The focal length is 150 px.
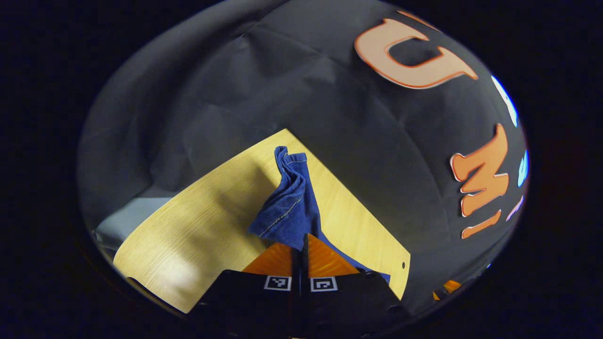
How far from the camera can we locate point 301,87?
0.429 m

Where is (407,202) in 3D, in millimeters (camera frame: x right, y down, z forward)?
(425, 132, 483)

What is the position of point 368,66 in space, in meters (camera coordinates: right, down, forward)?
(0.192, -0.347, 0.292)

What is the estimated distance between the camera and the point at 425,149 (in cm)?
34.5

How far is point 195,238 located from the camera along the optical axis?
7.83 inches

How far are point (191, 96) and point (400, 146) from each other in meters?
0.750

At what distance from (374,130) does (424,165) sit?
22.0 centimetres

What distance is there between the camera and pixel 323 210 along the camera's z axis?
0.469 metres

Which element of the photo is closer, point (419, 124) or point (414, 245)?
point (419, 124)

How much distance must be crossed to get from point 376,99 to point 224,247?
0.553m

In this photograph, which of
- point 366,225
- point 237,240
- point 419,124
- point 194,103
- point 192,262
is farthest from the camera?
point 366,225

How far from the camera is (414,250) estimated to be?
0.617 m

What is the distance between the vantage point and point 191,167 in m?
0.647

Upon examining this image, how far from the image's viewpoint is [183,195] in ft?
0.753

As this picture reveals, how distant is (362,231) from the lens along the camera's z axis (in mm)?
523

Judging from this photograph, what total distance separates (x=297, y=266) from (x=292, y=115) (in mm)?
537

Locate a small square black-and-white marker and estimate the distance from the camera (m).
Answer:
(277, 282), 0.060 m

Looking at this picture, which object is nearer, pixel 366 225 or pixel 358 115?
pixel 358 115
